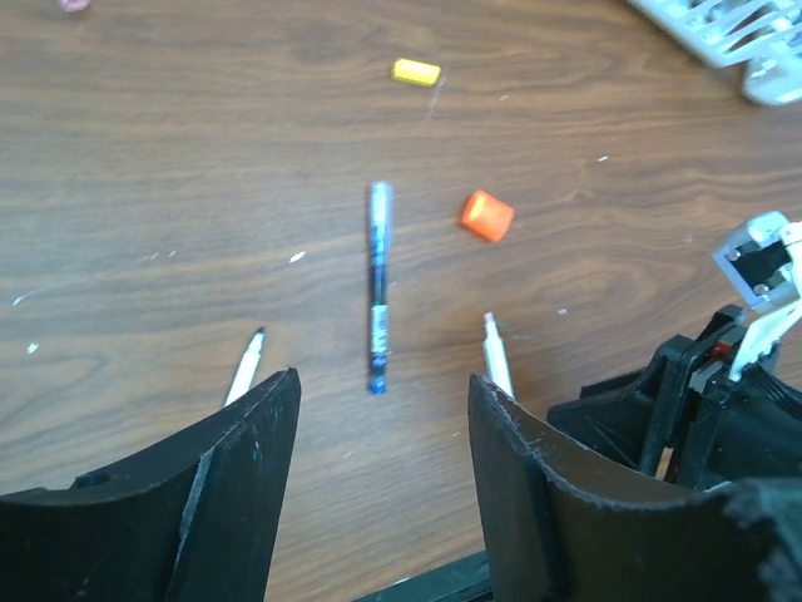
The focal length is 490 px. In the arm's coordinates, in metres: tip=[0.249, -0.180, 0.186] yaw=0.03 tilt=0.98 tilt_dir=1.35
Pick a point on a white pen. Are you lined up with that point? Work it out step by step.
White pen: at (248, 363)
Going straight down, the gripper lands at: (293, 366)
Error right in the image ≈ -0.028 m
Error up in the image ≈ 0.003 m
Image right, in the arm's axes = (cos(yaw), sin(yaw)) = (cos(0.03), sin(0.03)) = (1.000, 0.030)
Image up, in the arm's axes = (-sin(yaw), cos(yaw)) = (-0.030, 1.000)
Move = error right · image right + error up · image up = -0.028 · (1.000, 0.030) + 0.003 · (-0.030, 1.000) = (-0.028, 0.002) m
Target = tip + move = (0.249, -0.180) + (-0.028, 0.002) = (0.221, -0.178) m
Length of the move = √((-0.028)² + 0.002²) = 0.028 m
Lined up (within 0.02 m)? 0.028 ≥ 0.02, so no
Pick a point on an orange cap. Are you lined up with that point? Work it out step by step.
Orange cap: at (489, 216)
Going straight down, the gripper lands at: (293, 366)
Error right in the image ≈ 0.134 m
Error up in the image ≈ 0.108 m
Image right, in the arm's axes = (cos(yaw), sin(yaw)) = (cos(0.03), sin(0.03)) = (1.000, 0.030)
Image up, in the arm's axes = (-sin(yaw), cos(yaw)) = (-0.030, 1.000)
Move = error right · image right + error up · image up = 0.134 · (1.000, 0.030) + 0.108 · (-0.030, 1.000) = (0.131, 0.112) m
Target = tip + move = (0.249, -0.180) + (0.131, 0.112) = (0.380, -0.068) m
Length of the move = √(0.131² + 0.112²) = 0.172 m
Lined up (within 0.02 m)? 0.172 ≥ 0.02, so no
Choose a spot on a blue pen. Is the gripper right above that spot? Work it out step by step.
Blue pen: at (380, 188)
Going straight down, the gripper lands at: (293, 366)
Error right in the image ≈ 0.053 m
Error up in the image ≈ 0.119 m
Image right, in the arm's axes = (cos(yaw), sin(yaw)) = (cos(0.03), sin(0.03)) = (1.000, 0.030)
Image up, in the arm's axes = (-sin(yaw), cos(yaw)) = (-0.030, 1.000)
Move = error right · image right + error up · image up = 0.053 · (1.000, 0.030) + 0.119 · (-0.030, 1.000) = (0.049, 0.121) m
Target = tip + move = (0.249, -0.180) + (0.049, 0.121) = (0.298, -0.059) m
Length of the move = √(0.049² + 0.121²) = 0.131 m
Lined up (within 0.02 m)? 0.131 ≥ 0.02, so no
